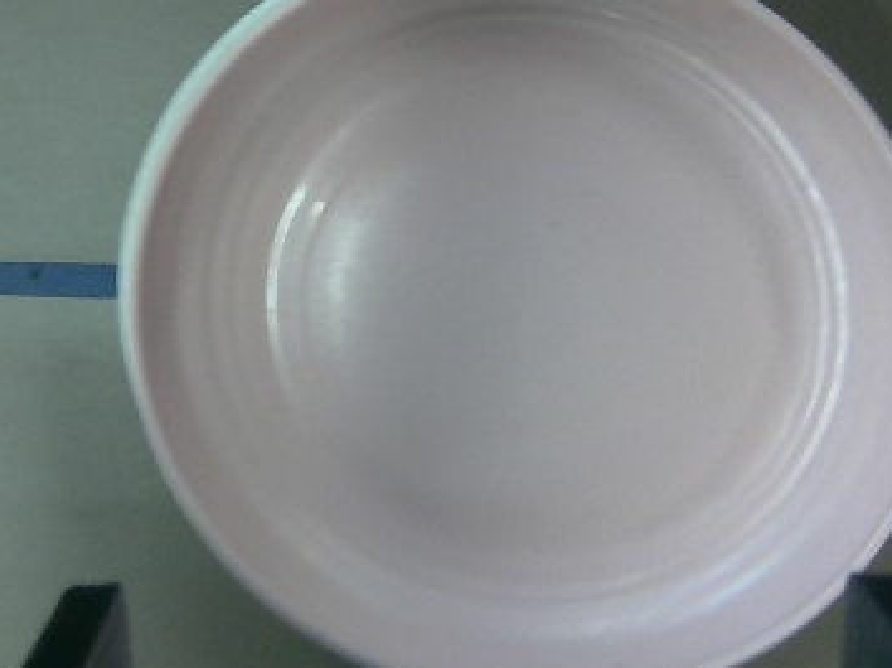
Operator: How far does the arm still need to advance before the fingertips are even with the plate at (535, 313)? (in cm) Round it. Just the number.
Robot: 16
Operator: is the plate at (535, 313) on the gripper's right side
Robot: Yes.
